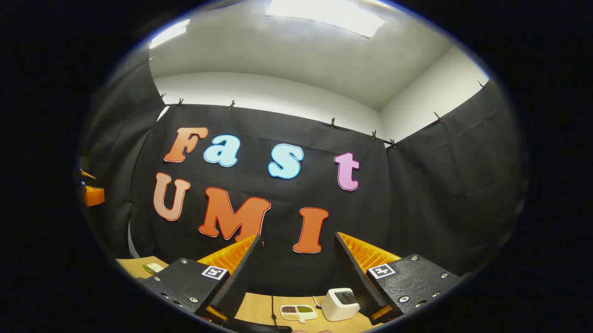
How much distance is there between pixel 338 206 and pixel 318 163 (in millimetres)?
258

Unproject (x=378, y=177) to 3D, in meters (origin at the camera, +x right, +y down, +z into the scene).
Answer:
(0.471, 0.048, 0.764)

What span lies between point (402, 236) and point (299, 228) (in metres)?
0.572

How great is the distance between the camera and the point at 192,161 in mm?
627

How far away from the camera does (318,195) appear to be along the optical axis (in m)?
0.665

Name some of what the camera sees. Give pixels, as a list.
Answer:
- divided white dish (299, 312)

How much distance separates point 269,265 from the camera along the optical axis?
0.520m

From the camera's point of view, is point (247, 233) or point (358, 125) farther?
point (358, 125)

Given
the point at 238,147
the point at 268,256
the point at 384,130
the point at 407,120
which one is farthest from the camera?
the point at 384,130

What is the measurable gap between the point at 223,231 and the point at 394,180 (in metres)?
0.971

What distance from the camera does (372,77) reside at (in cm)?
125.8

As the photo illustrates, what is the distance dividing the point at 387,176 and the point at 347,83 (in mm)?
1471

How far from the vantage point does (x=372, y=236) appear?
62.9 cm

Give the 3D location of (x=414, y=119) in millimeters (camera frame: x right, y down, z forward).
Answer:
(1207, -593, 1082)

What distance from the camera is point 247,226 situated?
0.560 metres

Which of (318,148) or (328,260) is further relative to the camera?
(318,148)

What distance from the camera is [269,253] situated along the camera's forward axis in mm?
539

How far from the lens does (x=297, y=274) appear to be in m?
0.524
